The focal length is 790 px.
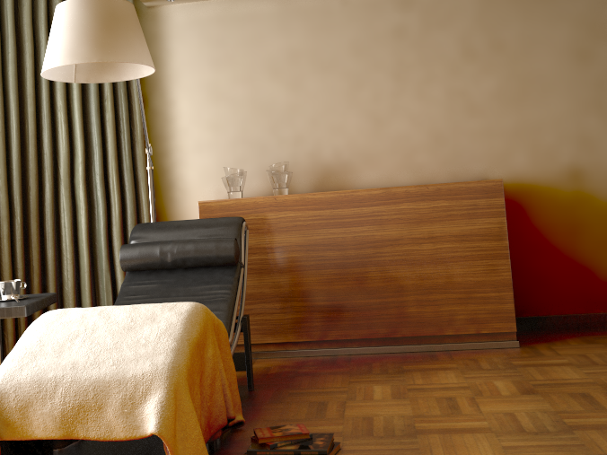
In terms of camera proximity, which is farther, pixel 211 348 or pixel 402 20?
pixel 402 20

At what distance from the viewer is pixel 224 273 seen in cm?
374

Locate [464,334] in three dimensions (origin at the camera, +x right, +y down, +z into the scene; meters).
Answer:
(0.86, 0.57, 4.40)

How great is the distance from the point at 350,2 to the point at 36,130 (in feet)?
6.67

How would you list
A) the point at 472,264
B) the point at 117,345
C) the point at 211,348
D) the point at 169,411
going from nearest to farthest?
the point at 169,411
the point at 117,345
the point at 211,348
the point at 472,264

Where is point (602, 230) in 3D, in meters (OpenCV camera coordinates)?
(1.72, 0.01, 4.73)

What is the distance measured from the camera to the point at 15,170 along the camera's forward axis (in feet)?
13.9

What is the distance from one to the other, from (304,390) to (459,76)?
2.19 m

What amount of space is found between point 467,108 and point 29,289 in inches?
108

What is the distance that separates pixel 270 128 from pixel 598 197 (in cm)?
196

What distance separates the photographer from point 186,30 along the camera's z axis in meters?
4.89

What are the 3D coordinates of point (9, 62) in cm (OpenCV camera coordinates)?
(-162, -90, 420)

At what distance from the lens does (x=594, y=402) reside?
3189mm

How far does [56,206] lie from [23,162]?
320 mm

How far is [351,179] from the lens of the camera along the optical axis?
4.84 meters

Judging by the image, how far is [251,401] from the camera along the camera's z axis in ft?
11.5

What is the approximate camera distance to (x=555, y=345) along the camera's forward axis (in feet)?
14.4

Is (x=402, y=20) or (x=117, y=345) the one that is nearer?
(x=117, y=345)

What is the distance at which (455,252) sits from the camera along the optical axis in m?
4.37

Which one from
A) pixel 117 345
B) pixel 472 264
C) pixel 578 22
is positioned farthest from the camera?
pixel 578 22

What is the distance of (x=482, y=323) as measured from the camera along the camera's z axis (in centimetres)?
437

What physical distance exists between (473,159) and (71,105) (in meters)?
2.39

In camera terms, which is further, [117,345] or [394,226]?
[394,226]
